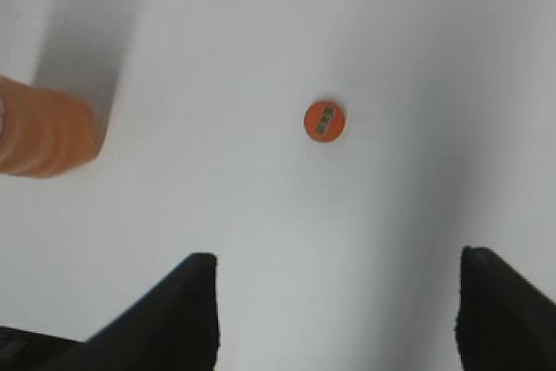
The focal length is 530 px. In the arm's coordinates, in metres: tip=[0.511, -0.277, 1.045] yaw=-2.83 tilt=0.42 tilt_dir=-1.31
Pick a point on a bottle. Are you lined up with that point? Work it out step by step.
Bottle: at (48, 133)
Going straight down, the gripper lands at: (327, 215)
Offset right in the picture ~ -0.164 m
Offset up in the picture ~ 0.054 m
Picture right, in the arm's axes = (cos(yaw), sin(yaw)) = (cos(-2.83), sin(-2.83)) = (-0.952, -0.307)
Picture up, in the arm's axes = (-sin(yaw), cos(yaw)) = (0.307, -0.952)
Move = offset right * picture right + offset up * picture up = -0.164 * (-0.952, -0.307) + 0.054 * (0.307, -0.952) = (0.173, -0.001) m
Target = tip + move = (0.511, -0.277) + (0.173, -0.001) = (0.684, -0.278) m
Distance to move = sqrt(0.173**2 + (-0.001)**2) = 0.173 m
Lined up (within 0.02 m)? 0.173 >= 0.02, so no
